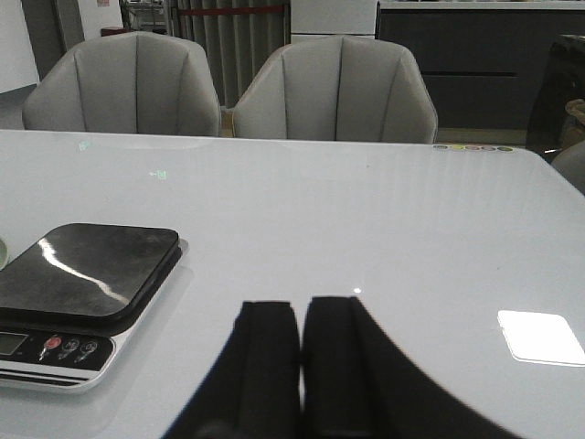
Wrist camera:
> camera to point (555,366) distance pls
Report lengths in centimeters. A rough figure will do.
35 cm.
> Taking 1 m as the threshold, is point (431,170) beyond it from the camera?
Nope.
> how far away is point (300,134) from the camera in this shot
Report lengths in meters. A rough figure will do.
1.14 m.
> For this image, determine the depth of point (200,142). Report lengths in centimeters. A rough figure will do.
87 cm.
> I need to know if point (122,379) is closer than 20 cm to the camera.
Nope.
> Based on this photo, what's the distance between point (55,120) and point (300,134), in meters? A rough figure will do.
0.61 m.
